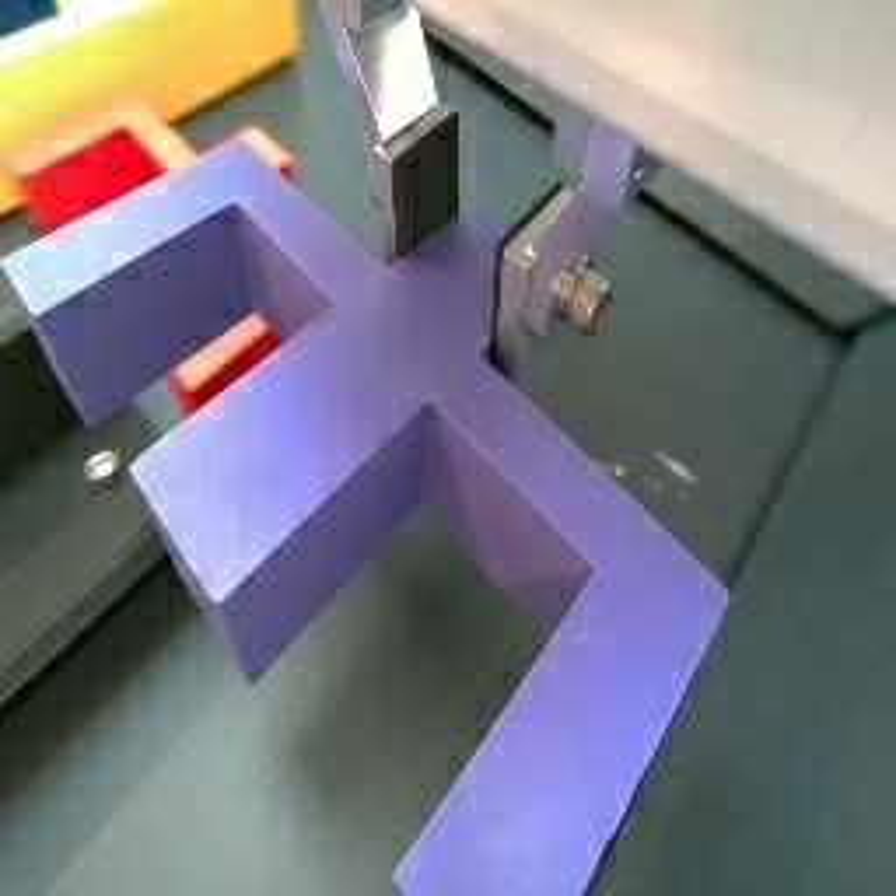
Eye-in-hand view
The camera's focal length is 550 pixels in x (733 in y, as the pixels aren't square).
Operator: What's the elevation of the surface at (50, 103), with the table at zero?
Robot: 3.3 centimeters
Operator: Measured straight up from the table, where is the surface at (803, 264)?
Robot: 1.6 centimeters
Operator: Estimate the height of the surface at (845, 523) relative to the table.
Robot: 2.8 centimeters
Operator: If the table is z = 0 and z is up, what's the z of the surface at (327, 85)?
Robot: 0.0 centimeters
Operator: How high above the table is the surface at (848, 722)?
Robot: 4.2 centimeters
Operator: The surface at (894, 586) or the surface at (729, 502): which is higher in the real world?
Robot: the surface at (894, 586)
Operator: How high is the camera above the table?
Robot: 19.6 centimeters
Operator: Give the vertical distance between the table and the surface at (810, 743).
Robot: 3.6 centimeters
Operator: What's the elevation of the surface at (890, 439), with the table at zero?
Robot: 3.1 centimeters
